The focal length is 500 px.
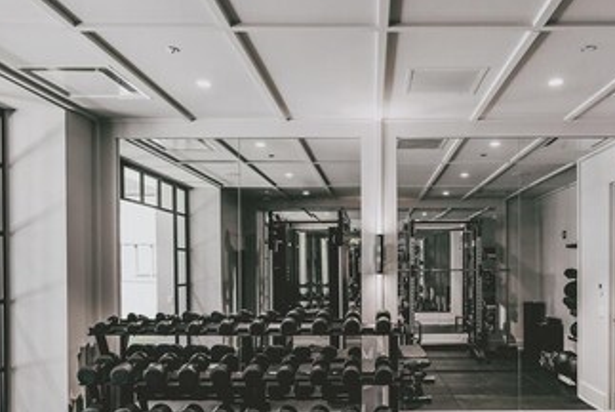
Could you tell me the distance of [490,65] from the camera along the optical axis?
9.85 ft

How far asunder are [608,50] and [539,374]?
3987mm

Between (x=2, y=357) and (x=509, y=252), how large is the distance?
15.3 ft

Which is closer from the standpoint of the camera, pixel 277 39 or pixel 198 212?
pixel 277 39

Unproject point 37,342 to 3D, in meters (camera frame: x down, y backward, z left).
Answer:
(1.04, -3.94, 1.97)

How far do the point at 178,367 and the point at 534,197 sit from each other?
4117 millimetres

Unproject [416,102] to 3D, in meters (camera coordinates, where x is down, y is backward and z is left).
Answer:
(-0.74, -3.71, -0.82)

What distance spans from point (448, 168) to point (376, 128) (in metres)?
1.34

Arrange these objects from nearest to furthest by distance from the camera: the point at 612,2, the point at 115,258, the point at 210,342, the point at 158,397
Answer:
the point at 612,2
the point at 158,397
the point at 115,258
the point at 210,342

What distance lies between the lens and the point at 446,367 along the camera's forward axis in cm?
574

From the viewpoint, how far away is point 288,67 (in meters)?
3.21

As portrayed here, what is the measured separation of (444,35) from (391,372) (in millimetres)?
2126

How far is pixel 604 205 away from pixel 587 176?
1.41 ft

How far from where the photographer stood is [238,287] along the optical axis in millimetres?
4895

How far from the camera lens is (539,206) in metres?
5.40

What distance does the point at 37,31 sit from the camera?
2.93 metres

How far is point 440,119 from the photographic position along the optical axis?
406 cm

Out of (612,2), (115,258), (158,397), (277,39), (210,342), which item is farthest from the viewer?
(210,342)

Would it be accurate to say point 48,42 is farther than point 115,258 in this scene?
No

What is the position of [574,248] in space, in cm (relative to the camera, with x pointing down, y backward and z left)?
(46, -502, -289)

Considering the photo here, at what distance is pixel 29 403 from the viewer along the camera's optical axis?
391 centimetres

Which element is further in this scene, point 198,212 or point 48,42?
point 198,212

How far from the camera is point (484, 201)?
17.7 ft
